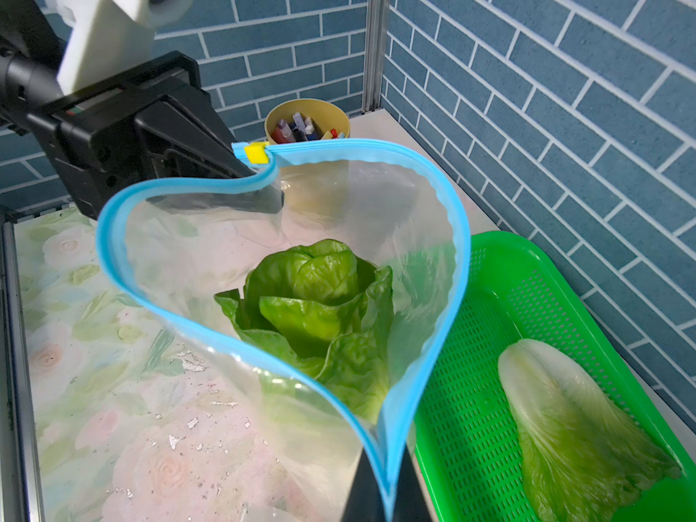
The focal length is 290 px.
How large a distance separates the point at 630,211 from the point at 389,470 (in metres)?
0.469

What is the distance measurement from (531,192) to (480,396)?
322 millimetres

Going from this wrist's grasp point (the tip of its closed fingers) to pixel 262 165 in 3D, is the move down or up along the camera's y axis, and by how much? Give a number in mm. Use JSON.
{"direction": "up", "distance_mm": 106}

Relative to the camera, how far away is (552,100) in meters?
0.394

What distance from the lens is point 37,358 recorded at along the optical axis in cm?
40.7

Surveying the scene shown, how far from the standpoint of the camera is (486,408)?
0.377 m

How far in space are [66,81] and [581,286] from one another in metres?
0.603

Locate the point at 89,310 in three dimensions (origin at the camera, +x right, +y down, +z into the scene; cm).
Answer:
(-35.4, 6.5, 44.2)

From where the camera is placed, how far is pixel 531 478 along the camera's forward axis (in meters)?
0.310

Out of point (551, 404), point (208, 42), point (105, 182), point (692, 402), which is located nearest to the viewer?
point (105, 182)

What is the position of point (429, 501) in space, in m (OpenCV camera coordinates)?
(0.077, 0.212, 0.264)

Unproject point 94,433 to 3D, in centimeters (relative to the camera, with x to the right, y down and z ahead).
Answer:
(-29.0, 18.6, 36.4)

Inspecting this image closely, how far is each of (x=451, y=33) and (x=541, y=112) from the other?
0.212m

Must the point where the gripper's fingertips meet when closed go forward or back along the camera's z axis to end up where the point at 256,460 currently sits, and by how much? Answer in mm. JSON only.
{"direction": "forward", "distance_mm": 256}

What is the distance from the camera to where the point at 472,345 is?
42.0 cm

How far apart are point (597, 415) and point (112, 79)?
48.9cm

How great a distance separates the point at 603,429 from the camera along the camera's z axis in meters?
0.284

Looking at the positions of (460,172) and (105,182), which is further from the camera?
(460,172)

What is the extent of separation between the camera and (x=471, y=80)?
19.73 inches

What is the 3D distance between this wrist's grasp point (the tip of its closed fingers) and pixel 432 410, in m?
0.329

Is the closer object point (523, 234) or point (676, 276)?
point (676, 276)

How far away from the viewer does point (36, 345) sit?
416 millimetres

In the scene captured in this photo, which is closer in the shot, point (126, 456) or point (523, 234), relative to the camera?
point (126, 456)

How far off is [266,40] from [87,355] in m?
0.546

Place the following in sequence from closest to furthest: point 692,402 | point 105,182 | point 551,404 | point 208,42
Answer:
point 105,182, point 551,404, point 692,402, point 208,42

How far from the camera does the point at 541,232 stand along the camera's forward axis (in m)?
0.476

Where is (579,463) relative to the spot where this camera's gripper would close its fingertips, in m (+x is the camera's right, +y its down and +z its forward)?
(0.227, 0.140, 0.178)
